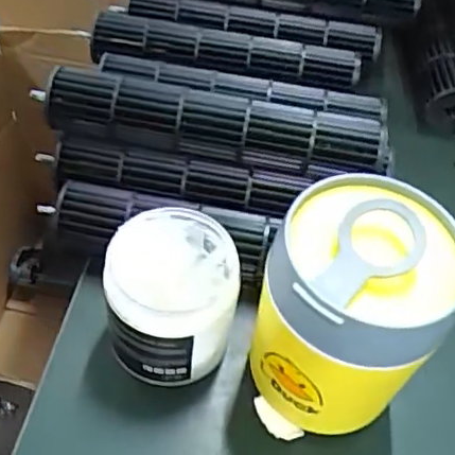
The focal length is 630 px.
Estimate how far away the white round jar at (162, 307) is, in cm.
36.7
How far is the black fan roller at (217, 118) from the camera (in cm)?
43.4
